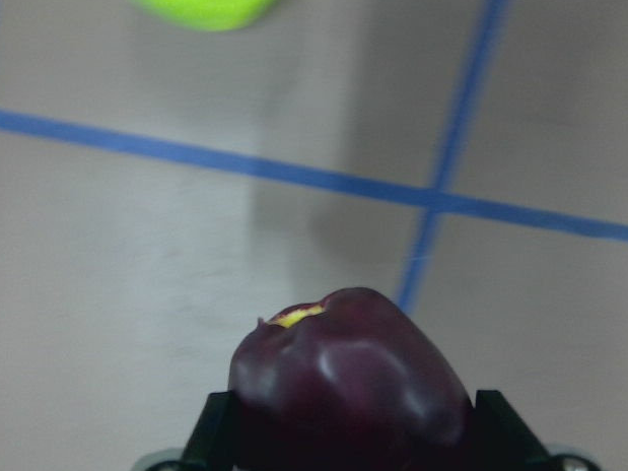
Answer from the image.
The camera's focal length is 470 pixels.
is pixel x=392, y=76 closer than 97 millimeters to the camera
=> No.
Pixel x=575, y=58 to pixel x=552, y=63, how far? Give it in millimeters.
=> Roughly 13 millimeters in a straight line.
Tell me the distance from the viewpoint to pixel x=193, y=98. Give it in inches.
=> 9.2 inches from the camera.
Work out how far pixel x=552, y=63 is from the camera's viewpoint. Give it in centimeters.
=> The depth is 24.2 centimeters.
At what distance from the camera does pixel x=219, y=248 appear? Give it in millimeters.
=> It's roughly 252 millimeters from the lens.
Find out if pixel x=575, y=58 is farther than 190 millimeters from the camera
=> Yes.
